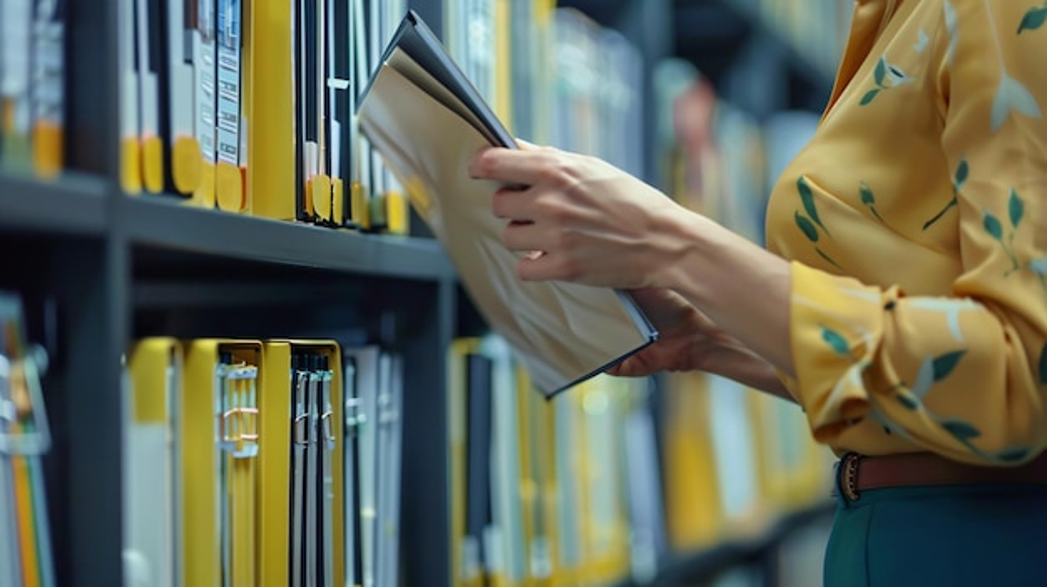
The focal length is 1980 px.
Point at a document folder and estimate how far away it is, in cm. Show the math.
Pixel: (465, 223)
Opposite edges: (385, 52), (589, 377)
Apparent span = sqrt((589 - 385)^2 + (377 - 52)^2) = 384 px
True span ≈ 29.0 cm
Depth = focal length * true span / apparent span = 1980 * 29.0 / 384 = 149.5 cm
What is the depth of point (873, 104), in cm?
137.1
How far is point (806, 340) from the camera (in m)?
1.267
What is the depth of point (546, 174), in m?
1.349
